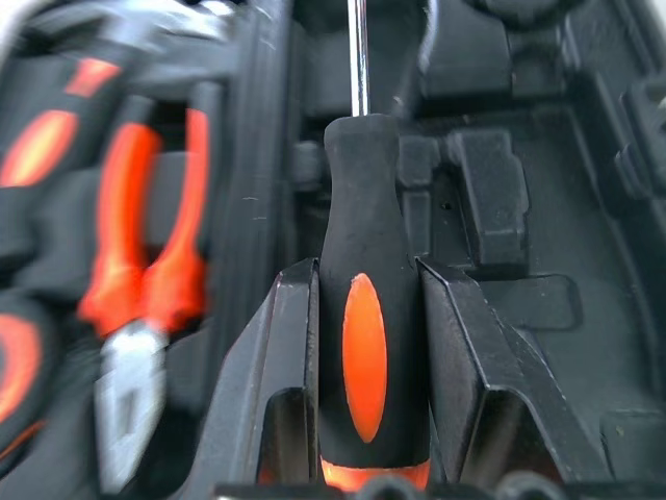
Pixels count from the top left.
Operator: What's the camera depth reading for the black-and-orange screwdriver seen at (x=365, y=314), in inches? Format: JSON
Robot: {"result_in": 3.1}
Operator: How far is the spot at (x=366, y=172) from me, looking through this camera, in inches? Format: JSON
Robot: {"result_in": 3.6}
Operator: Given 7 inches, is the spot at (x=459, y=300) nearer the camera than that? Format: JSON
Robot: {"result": true}
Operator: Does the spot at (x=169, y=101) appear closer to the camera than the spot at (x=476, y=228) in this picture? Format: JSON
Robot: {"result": false}
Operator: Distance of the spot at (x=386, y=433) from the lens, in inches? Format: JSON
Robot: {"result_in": 3.0}
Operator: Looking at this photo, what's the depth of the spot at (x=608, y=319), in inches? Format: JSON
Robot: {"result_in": 5.0}
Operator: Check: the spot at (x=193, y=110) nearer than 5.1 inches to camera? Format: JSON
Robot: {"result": false}
